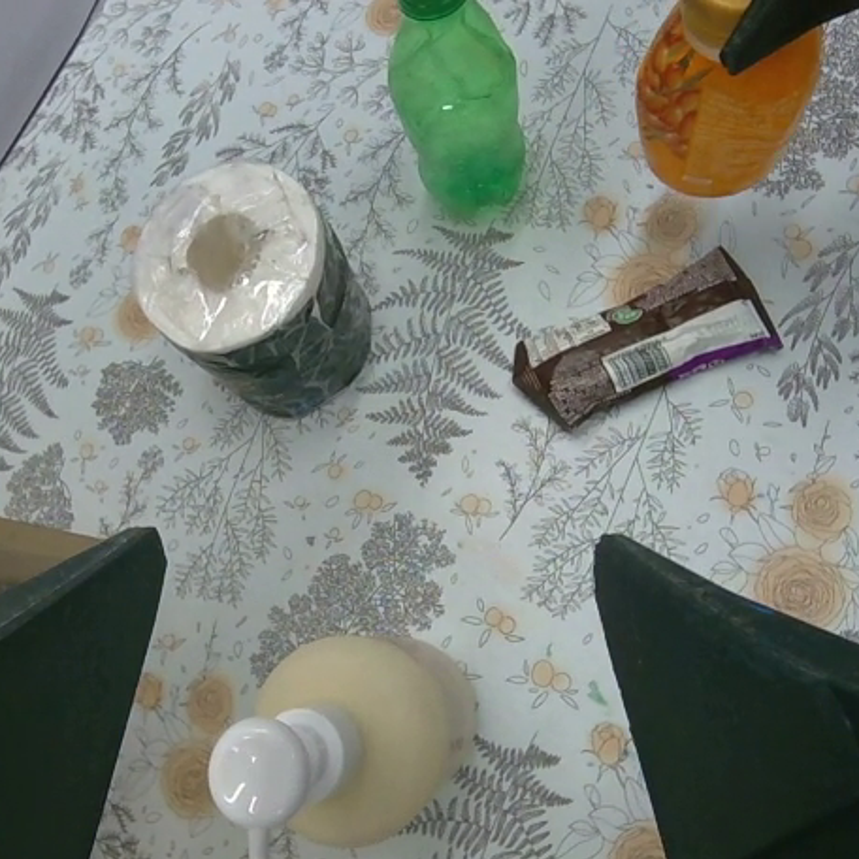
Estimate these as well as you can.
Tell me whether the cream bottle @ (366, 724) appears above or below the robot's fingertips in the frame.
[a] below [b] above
[a]
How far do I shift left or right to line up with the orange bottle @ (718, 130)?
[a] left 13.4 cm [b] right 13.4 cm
[b]
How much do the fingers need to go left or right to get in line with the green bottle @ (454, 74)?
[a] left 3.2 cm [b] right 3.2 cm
[b]
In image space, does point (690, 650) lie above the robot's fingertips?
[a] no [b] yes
[a]
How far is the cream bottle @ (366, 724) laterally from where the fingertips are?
left 0.4 cm
